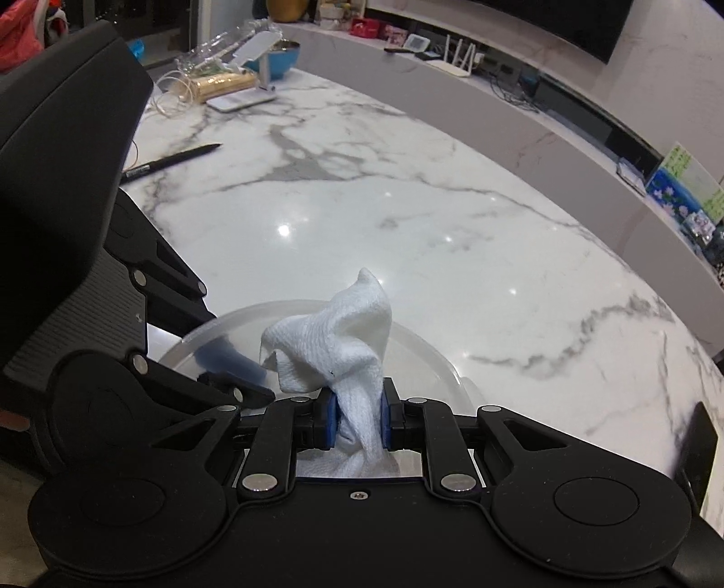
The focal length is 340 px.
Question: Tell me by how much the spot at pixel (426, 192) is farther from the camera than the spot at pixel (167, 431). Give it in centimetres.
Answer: 29.1 cm

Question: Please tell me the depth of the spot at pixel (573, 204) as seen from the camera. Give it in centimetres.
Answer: 112.4 cm

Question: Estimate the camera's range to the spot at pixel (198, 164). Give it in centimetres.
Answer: 32.8 cm

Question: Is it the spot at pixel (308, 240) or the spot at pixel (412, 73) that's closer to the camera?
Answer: the spot at pixel (308, 240)

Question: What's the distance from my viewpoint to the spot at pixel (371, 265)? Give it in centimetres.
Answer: 28.1 cm

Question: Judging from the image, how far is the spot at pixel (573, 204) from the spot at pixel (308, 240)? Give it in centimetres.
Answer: 128.3 cm

